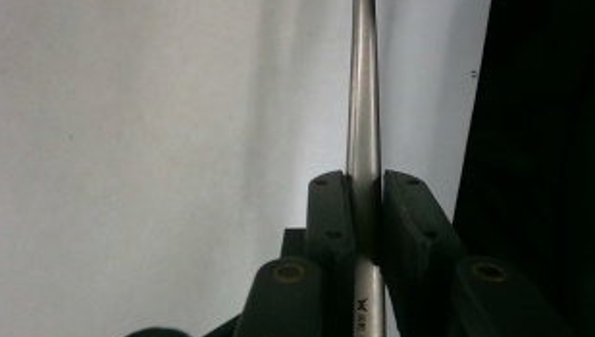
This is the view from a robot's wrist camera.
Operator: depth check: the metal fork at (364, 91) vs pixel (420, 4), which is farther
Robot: pixel (420, 4)
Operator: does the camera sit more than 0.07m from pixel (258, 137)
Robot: yep
